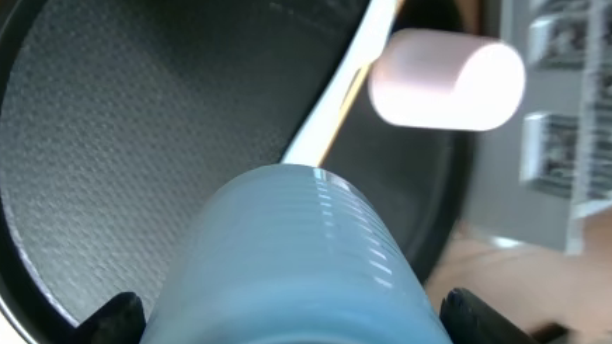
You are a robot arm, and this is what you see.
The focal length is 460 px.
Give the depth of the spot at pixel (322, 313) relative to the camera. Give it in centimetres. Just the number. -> 6.3
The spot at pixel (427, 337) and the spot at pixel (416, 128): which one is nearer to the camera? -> spot at pixel (427, 337)
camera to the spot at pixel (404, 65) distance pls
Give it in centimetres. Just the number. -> 31.6
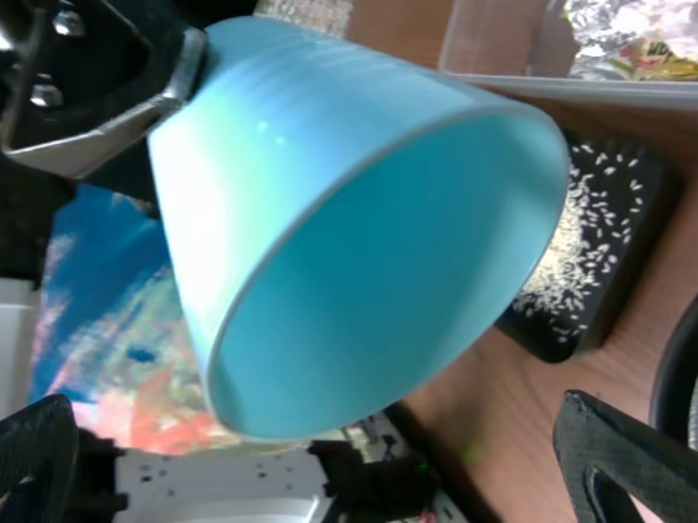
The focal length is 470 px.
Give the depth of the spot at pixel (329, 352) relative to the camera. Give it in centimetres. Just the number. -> 11.4
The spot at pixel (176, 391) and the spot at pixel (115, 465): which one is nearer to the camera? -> spot at pixel (115, 465)
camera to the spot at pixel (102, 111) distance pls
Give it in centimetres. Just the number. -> 10.7
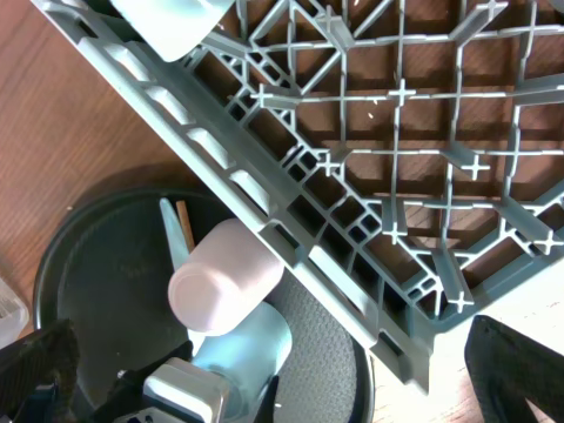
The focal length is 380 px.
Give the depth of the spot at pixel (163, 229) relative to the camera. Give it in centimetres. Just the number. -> 35.7
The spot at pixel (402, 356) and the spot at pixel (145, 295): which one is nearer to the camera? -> spot at pixel (402, 356)
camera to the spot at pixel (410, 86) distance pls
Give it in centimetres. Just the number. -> 27.4
